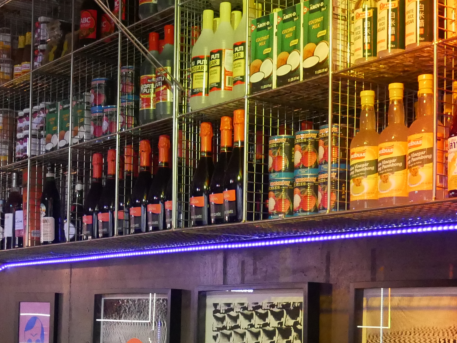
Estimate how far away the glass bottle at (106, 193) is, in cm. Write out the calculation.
Endpoints: (108, 149), (104, 238)
Actual span ≈ 30.0 cm
Span in pixels = √((108 - 104)² + (238 - 149)²) = 89 px
Focal length ≈ 930 px
Depth = focal length · actual span / span in pixels = 930 · 30.0 / 89 = 313.5 cm
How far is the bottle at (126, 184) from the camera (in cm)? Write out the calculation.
Endpoints: (128, 145), (122, 234)
Actual span ≈ 29.3 cm
Span in pixels = √((128 - 122)² + (234 - 145)²) = 89 px
Depth = focal length · actual span / span in pixels = 930 · 29.3 / 89 = 306.2 cm
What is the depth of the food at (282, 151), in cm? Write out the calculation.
Endpoints: (281, 133), (281, 173)
Actual span ≈ 10.3 cm
Span in pixels = 173 - 133 = 40 px
Depth = focal length · actual span / span in pixels = 930 · 10.3 / 40 = 239.5 cm
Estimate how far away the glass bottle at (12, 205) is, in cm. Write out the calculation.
Endpoints: (14, 172), (16, 247)
Actual span ≈ 29.6 cm
Span in pixels = √((16 - 14)² + (247 - 172)²) = 75 px
Depth = focal length · actual span / span in pixels = 930 · 29.6 / 75 = 367.0 cm
